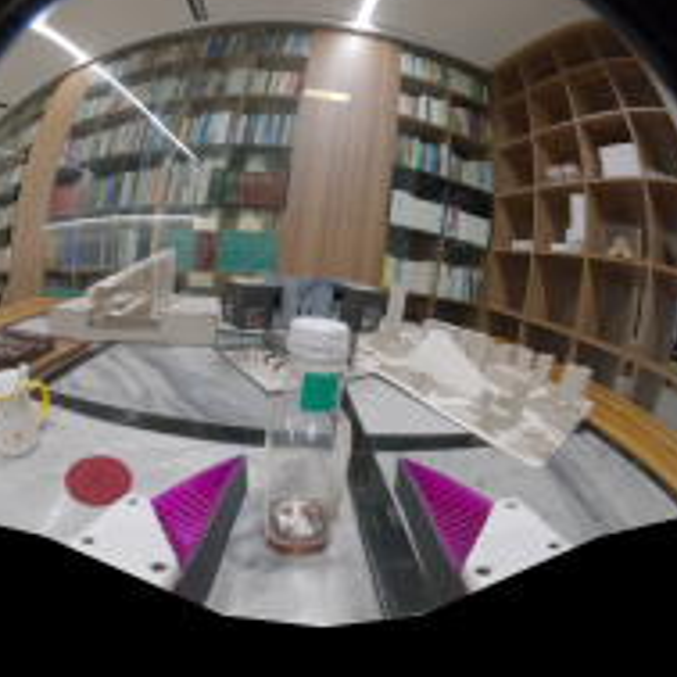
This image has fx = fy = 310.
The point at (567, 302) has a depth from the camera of 190.4 cm.
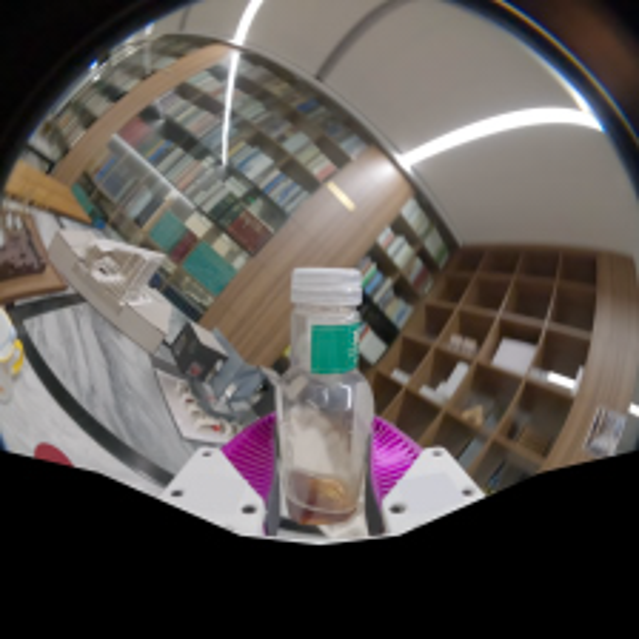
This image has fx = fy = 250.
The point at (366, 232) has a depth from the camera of 240.1 cm.
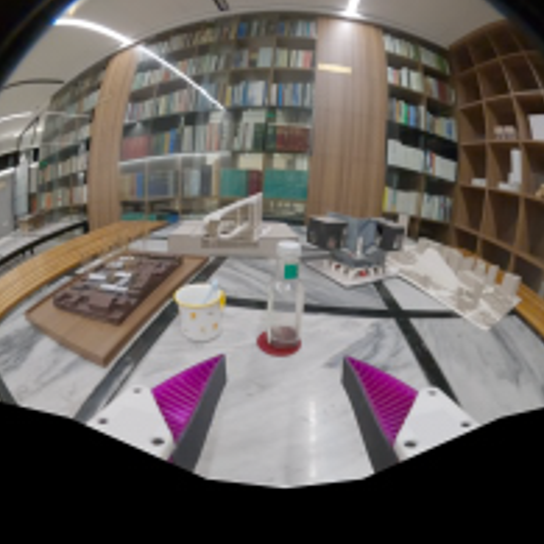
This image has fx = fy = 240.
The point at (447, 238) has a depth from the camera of 230.8 cm.
